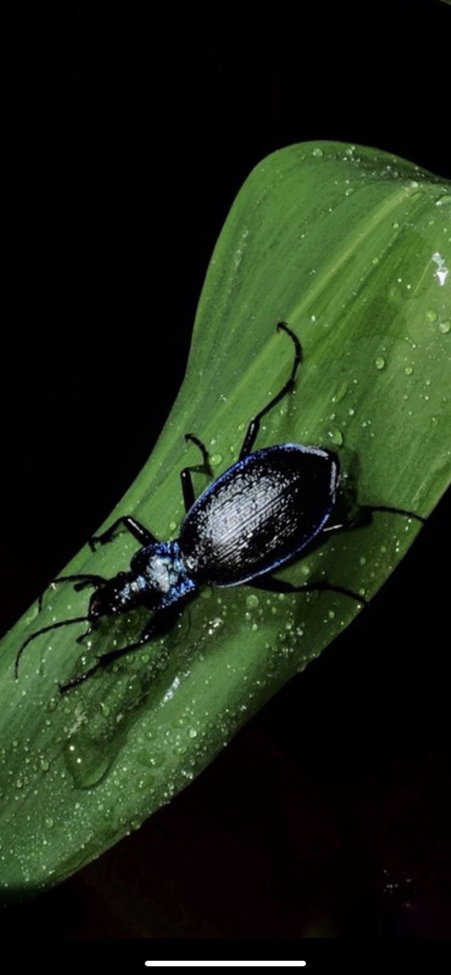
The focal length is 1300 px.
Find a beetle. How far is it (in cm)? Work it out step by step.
Position in the image: (223, 533)
Edges: (16, 676), (338, 459)
Size in pixels = sqrt((338 - 16)^2 + (676 - 459)^2) = 388 px
Physical size: about 3.4 cm
Distance = focal length * physical size / size in pixels = 1300 * 3.4 / 388 = 11.4 cm
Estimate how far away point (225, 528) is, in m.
0.118
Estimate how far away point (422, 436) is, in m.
0.105
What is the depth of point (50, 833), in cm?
10.8
